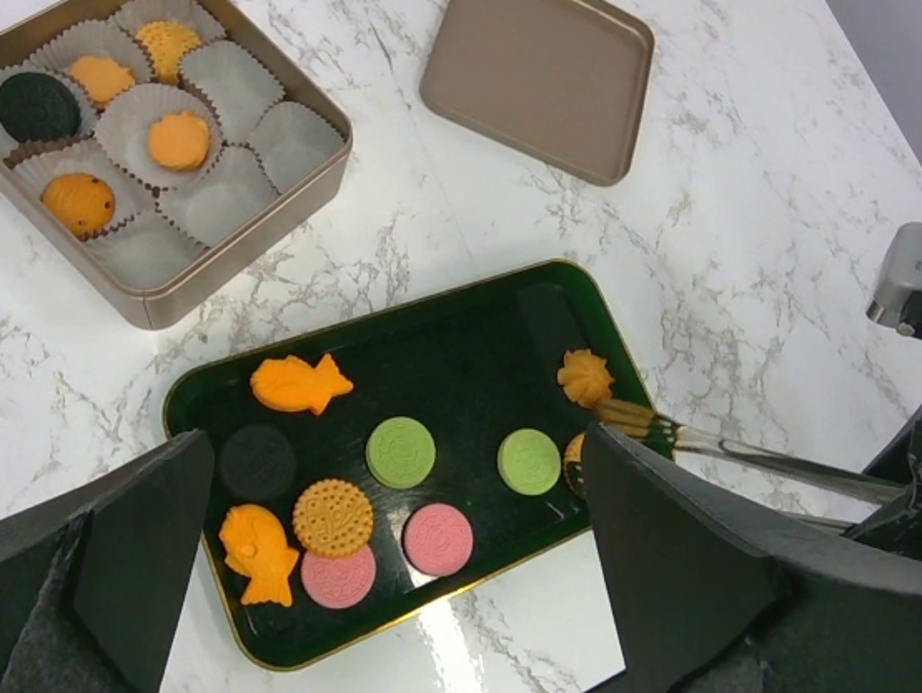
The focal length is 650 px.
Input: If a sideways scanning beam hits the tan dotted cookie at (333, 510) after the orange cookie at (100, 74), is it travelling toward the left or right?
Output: right
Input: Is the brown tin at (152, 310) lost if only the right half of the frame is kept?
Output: yes
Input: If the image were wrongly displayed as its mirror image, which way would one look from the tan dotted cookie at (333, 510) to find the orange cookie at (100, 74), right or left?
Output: right
